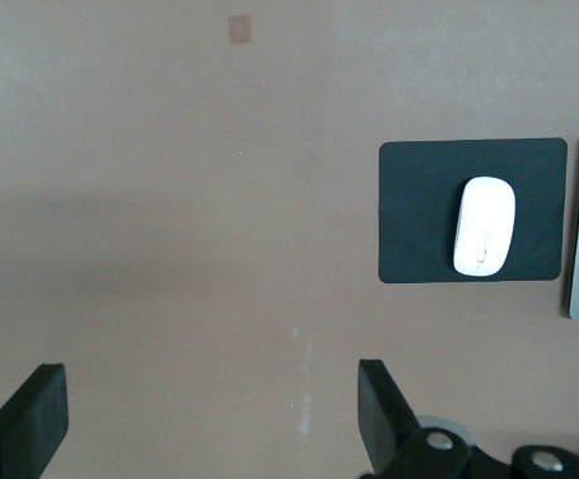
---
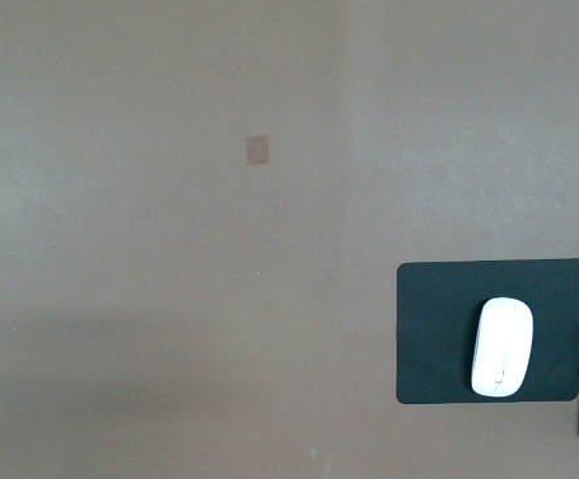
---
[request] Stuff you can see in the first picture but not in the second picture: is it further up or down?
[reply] Down.
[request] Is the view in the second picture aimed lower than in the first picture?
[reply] No.
